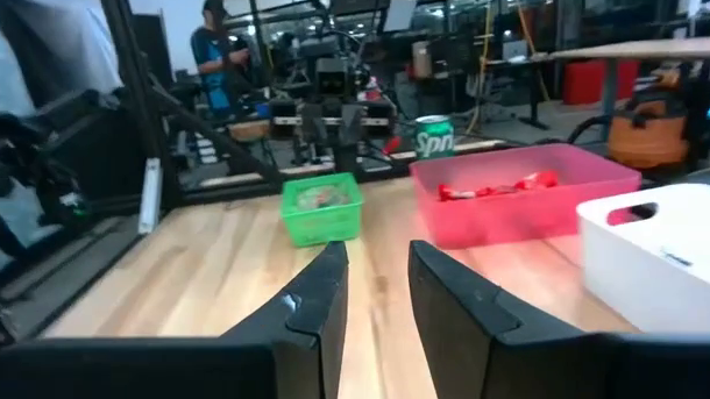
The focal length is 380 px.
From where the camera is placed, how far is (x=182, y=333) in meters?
0.38

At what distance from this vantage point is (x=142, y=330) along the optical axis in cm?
39.5

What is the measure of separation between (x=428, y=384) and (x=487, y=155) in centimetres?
41.7

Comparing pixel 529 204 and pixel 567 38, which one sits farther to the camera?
pixel 567 38

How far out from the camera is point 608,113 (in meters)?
3.26

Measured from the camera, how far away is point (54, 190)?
0.72m

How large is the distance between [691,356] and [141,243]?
27.54 inches

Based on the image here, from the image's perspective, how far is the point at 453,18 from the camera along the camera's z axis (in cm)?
391.4

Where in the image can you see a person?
[214,50]

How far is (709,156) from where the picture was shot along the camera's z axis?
2.57 m

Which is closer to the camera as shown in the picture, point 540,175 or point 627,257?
point 627,257

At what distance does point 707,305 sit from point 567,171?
15.33 inches

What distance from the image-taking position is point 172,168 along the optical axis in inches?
29.00

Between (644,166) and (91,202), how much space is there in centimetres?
319.1

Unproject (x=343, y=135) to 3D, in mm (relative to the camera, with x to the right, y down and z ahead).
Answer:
(-16, -90, 532)

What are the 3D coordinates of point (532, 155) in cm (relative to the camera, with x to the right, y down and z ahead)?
(28.6, -7.1, 61.1)

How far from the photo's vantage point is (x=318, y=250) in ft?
1.69
